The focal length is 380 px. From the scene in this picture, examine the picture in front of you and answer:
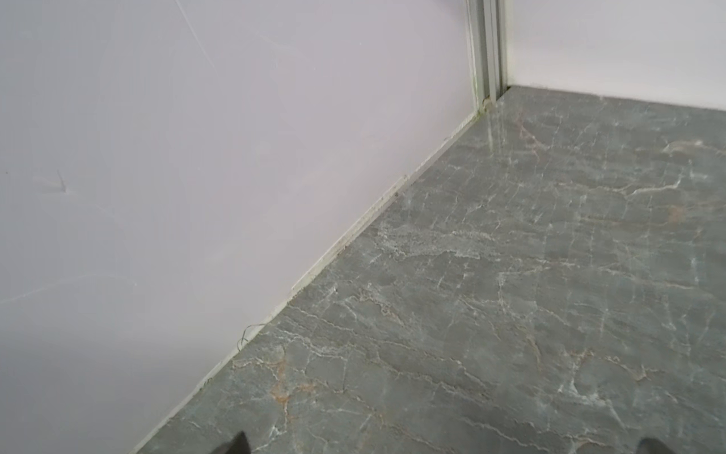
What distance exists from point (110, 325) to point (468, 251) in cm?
24.0

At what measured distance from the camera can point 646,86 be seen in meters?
0.373

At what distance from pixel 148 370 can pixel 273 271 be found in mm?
100

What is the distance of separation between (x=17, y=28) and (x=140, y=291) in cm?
13.8

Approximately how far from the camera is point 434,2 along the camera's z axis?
40.2cm

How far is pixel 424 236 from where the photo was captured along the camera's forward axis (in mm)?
318

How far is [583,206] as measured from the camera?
284mm

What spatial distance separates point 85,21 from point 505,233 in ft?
0.917

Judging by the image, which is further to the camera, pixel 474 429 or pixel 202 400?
pixel 202 400

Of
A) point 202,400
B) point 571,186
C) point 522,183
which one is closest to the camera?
point 202,400

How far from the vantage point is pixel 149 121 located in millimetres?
257

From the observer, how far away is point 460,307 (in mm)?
255

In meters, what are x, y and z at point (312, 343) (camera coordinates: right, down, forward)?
(-0.033, 0.077, 0.277)

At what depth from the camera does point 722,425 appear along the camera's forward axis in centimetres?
15.5

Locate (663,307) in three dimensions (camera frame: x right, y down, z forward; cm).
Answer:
(18.5, 4.6, 20.5)

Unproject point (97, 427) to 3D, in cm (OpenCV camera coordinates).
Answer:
(-16.1, 11.8, 26.6)

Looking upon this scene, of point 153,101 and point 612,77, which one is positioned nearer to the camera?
point 153,101

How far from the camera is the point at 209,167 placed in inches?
11.13

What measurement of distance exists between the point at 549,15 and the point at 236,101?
13.92 inches

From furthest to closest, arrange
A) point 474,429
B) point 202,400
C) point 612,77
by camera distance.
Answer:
point 612,77 → point 202,400 → point 474,429

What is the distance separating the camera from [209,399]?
0.896 feet

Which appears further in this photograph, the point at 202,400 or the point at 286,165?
the point at 286,165

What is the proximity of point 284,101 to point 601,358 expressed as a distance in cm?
27.4
